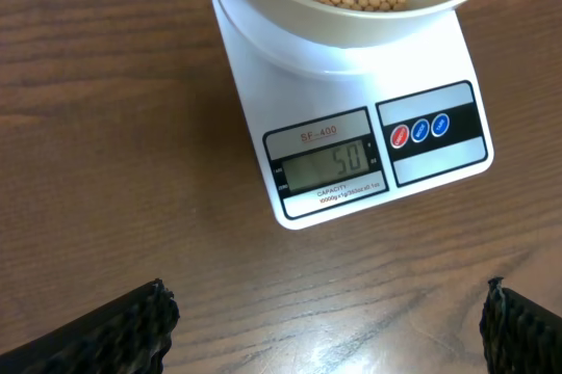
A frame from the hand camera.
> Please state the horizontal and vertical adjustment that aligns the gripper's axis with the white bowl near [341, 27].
5 millimetres right and 70 millimetres up
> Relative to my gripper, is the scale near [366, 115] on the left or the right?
right
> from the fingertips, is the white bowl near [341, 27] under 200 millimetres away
yes
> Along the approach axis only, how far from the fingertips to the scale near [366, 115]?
138 millimetres
